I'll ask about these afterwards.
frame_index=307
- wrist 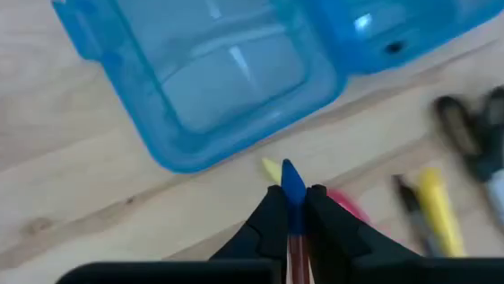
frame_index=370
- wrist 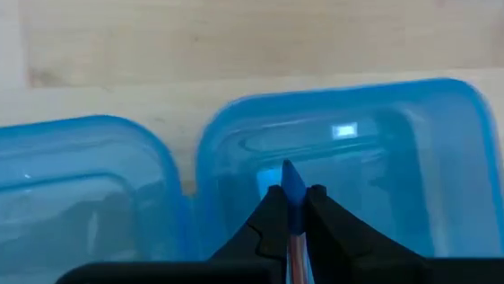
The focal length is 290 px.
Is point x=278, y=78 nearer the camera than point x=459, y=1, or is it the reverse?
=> Point x=278, y=78.
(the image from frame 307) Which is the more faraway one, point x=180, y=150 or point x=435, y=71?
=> Point x=435, y=71.
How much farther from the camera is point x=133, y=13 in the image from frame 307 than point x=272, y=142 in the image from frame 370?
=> 50 millimeters.
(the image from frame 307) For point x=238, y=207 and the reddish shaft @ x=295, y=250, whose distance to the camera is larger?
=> Point x=238, y=207.
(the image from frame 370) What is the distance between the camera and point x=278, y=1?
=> 156 millimeters.
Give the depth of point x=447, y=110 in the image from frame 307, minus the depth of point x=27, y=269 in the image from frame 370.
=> 105 millimeters.
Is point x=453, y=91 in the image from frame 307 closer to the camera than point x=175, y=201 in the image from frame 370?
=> No.
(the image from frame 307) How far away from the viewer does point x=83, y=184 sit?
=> 199 millimeters.
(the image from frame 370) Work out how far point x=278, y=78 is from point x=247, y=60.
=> 19 millimeters.
